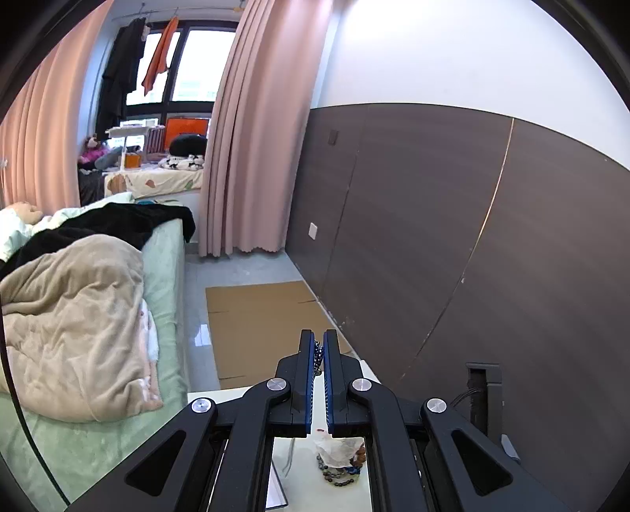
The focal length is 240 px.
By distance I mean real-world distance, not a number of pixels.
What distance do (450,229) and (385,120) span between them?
594 mm

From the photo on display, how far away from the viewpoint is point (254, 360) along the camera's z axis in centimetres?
105.0

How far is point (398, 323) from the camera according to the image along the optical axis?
94.0 centimetres

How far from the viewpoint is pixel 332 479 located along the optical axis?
32.2 centimetres

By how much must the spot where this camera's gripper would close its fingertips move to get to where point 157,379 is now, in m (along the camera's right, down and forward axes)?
(-0.353, 0.199, 0.285)

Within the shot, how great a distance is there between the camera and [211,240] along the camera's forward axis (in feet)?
5.234

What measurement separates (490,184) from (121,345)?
106.4cm

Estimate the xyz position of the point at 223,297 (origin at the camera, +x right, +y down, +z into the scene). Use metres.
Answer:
(-0.564, 0.141, 1.376)

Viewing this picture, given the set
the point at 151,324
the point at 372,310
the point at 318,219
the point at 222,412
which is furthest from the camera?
the point at 318,219

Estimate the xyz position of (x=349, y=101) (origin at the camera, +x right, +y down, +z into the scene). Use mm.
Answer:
(184, -999, 1134)

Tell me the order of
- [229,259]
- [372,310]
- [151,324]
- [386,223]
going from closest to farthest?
[151,324], [386,223], [372,310], [229,259]

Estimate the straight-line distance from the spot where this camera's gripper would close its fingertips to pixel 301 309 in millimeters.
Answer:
1325

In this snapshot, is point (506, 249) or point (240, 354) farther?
point (240, 354)

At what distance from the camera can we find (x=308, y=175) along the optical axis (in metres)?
1.573

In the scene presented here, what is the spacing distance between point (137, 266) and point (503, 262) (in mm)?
1114

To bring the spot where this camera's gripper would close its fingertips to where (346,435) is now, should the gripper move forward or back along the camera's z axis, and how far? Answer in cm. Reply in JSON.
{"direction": "back", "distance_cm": 6.2}

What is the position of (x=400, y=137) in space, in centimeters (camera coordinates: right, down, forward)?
(34.5, -56.5, 84.6)

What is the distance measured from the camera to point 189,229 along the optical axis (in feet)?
4.166

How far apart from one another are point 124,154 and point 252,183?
3.364ft

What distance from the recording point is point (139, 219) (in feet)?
3.029

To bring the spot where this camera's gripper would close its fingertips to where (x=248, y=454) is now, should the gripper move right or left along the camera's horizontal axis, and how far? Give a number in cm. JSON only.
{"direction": "left", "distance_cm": 1.8}

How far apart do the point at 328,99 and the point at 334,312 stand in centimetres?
139.0

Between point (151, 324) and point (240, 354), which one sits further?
point (240, 354)

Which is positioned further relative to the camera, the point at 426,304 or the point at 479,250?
the point at 426,304

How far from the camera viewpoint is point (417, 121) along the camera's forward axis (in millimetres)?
749

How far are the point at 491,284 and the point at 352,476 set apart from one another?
61.9 cm

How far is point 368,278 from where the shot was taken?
1.104 m
